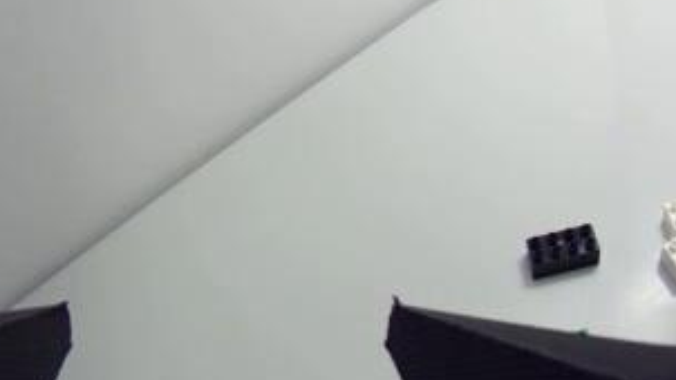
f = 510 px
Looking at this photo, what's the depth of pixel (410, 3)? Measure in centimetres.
around 89.8 centimetres
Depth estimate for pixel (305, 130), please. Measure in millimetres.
around 721 millimetres
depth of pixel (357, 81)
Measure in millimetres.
around 773 millimetres
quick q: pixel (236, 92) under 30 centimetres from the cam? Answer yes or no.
no
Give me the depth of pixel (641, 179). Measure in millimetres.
around 438 millimetres
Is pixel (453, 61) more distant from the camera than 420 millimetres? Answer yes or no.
yes
